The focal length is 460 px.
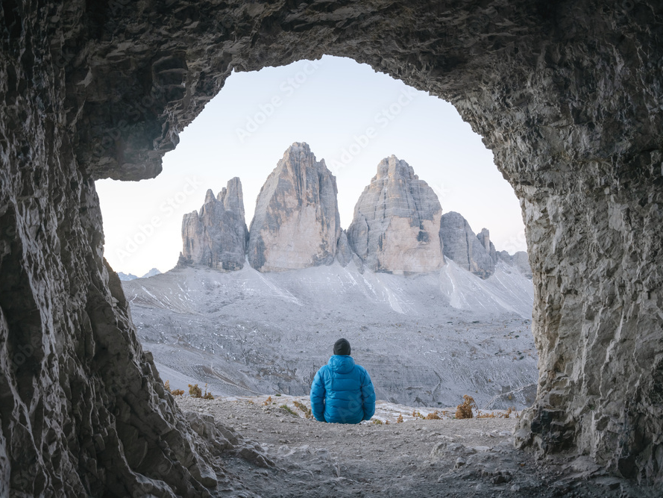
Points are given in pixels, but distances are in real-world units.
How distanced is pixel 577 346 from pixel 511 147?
290cm

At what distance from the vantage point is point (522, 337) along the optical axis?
166 ft

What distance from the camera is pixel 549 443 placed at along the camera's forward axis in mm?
5994

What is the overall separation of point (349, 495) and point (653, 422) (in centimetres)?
338

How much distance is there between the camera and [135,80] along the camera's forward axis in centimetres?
484

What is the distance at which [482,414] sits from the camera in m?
14.1

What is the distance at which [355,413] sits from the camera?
8.53m

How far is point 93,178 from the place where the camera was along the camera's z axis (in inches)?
199

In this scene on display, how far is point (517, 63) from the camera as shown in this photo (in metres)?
5.98

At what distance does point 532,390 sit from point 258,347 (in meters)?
26.2

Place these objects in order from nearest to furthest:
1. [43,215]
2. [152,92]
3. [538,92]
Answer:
[43,215] → [152,92] → [538,92]

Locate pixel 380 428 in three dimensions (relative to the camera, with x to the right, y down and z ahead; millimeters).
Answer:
(908, 3322, 8497)

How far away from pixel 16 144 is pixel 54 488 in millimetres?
2464

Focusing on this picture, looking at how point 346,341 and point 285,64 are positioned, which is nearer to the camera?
point 285,64

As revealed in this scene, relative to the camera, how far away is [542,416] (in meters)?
6.16

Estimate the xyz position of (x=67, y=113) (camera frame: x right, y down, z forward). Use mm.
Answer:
(-2505, -1286, 4281)

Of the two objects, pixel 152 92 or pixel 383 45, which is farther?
pixel 383 45

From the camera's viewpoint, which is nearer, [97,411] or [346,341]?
[97,411]

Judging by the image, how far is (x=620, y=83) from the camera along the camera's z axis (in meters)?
4.89

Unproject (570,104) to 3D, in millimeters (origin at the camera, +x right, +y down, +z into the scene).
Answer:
(2816, -1709, 5459)

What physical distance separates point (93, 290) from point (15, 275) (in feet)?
4.27

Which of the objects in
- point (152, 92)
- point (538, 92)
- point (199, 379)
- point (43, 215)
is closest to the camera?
point (43, 215)

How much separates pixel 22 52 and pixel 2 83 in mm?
393
